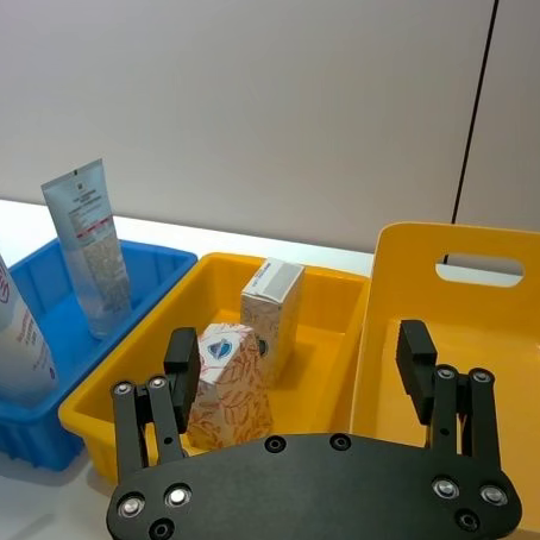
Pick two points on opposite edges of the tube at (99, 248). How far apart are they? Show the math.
Actual size ≈ 4.9 cm
Edge pixels: (65, 259), (118, 243)
Size in pixels = √((118 − 65)² + (259 − 243)²) = 55 px
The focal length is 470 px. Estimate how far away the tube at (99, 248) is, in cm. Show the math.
Depth = focal length × actual size / size in pixels = 470 × 4.9 / 55 = 41.9 cm
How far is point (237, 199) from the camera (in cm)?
63.0
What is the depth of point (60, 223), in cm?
37.9
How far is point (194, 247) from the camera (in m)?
0.627
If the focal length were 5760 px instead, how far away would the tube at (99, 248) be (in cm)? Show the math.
Depth = focal length × actual size / size in pixels = 5760 × 4.9 / 55 = 513.2 cm
